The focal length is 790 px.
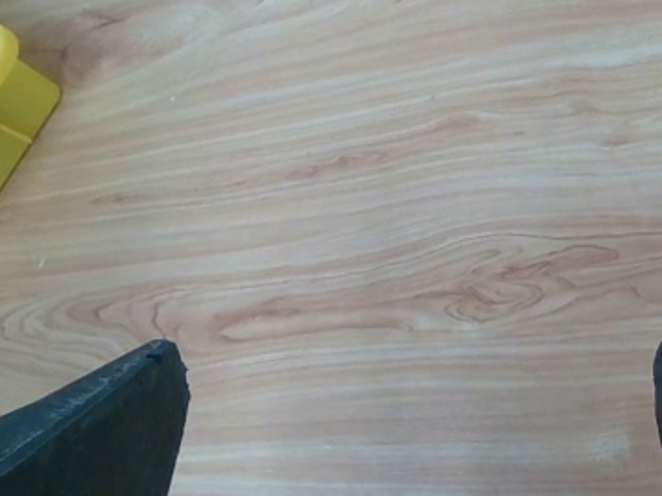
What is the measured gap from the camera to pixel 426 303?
37.5 cm

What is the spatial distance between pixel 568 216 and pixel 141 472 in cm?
26.9

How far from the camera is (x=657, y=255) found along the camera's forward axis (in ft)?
1.090

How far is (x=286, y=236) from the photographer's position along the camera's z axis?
1.379 feet

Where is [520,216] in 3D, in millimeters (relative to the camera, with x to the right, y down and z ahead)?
(90, -15, 365)

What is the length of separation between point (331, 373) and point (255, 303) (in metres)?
0.059

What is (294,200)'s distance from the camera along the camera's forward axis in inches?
16.73

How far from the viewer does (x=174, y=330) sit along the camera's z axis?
437 mm

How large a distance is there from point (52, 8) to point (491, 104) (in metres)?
0.321

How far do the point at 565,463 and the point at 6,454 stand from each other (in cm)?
27.8

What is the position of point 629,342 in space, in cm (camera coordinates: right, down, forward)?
(12.9, 4.1, 32.8)

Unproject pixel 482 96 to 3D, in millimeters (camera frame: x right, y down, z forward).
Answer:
(76, -75, 391)

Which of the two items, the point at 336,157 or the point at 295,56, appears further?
the point at 295,56

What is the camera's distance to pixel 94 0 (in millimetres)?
535

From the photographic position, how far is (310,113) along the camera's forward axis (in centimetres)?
43.5

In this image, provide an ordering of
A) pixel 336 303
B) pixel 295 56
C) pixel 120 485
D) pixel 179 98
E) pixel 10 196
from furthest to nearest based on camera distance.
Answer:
pixel 10 196 → pixel 179 98 → pixel 295 56 → pixel 336 303 → pixel 120 485

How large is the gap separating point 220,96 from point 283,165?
0.066 metres

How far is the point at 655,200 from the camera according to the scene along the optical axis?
33.9cm

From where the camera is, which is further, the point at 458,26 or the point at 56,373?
the point at 56,373

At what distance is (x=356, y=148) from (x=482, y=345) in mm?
126

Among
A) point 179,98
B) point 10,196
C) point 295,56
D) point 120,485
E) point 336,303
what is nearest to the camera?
point 120,485

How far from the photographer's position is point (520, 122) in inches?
14.87

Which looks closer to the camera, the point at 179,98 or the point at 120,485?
the point at 120,485
